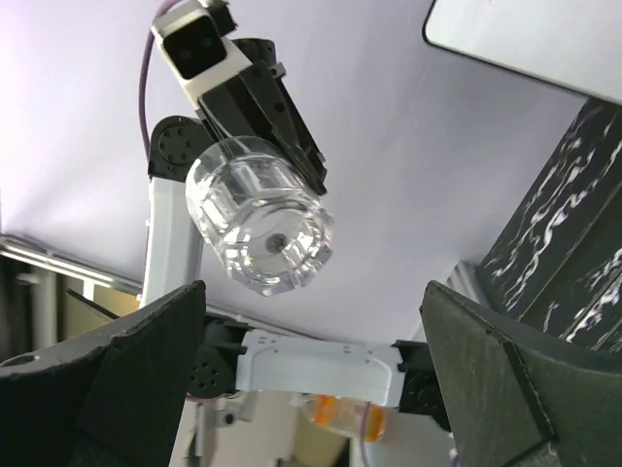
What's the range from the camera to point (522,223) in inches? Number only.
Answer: 22.7
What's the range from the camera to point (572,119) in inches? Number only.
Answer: 21.3
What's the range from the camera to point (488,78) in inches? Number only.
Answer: 22.7
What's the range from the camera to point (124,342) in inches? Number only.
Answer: 3.4
